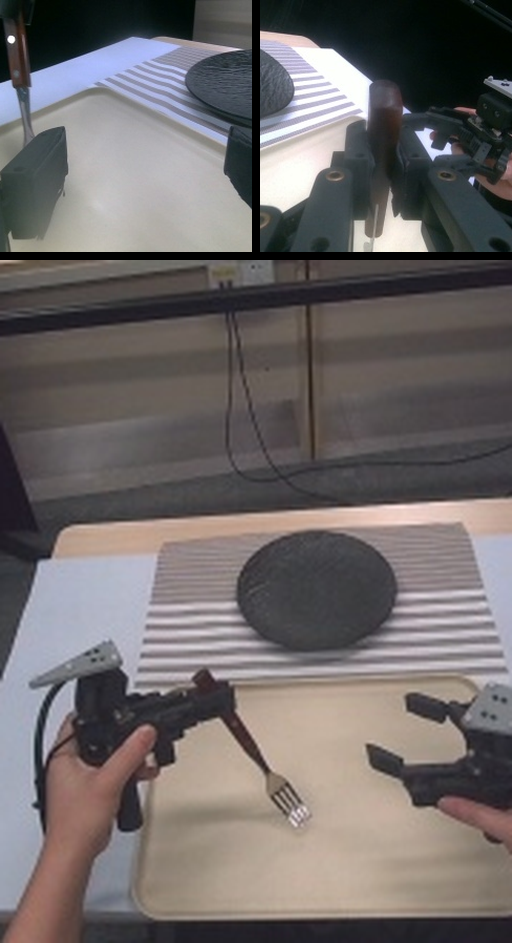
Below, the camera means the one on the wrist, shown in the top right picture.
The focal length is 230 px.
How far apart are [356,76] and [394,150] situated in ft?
1.71

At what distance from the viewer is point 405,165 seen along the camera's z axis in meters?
0.08

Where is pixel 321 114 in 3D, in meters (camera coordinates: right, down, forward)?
(-0.109, -0.020, 0.371)

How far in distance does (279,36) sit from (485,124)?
1.674 ft

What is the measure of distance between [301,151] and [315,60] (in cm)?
31.0

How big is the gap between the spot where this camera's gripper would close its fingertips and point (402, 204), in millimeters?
39

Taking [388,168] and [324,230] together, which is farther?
[388,168]

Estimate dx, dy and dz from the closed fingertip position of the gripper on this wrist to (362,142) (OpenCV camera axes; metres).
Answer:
(-0.003, -0.001, -0.027)

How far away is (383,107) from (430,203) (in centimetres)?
3.5

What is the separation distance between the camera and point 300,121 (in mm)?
325

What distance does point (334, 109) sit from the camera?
402mm

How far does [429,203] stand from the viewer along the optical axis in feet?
0.25

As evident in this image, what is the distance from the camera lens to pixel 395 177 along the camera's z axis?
0.09 meters

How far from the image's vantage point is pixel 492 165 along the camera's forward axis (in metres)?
0.28

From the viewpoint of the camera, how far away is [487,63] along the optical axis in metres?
0.78

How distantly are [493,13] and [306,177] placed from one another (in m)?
0.77

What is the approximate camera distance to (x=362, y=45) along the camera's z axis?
96.4 cm

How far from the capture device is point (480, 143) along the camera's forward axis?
27.9cm

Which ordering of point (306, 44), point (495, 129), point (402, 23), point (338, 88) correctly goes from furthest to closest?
1. point (402, 23)
2. point (306, 44)
3. point (338, 88)
4. point (495, 129)

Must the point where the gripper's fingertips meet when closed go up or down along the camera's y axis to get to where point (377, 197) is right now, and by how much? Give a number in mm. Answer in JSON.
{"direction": "down", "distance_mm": 23}

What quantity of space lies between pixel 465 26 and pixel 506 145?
624mm

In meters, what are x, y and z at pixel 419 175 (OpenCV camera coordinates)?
(0.011, 0.017, 0.079)

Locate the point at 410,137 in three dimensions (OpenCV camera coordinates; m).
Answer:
(0.010, 0.004, 0.094)

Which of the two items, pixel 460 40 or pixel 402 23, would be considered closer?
pixel 460 40

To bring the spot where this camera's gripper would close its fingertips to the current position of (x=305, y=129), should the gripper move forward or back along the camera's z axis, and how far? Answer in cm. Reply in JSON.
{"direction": "forward", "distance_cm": 20.4}

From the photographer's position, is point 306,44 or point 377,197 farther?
point 306,44

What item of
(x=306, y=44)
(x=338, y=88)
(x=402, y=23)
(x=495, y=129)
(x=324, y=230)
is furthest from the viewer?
(x=402, y=23)
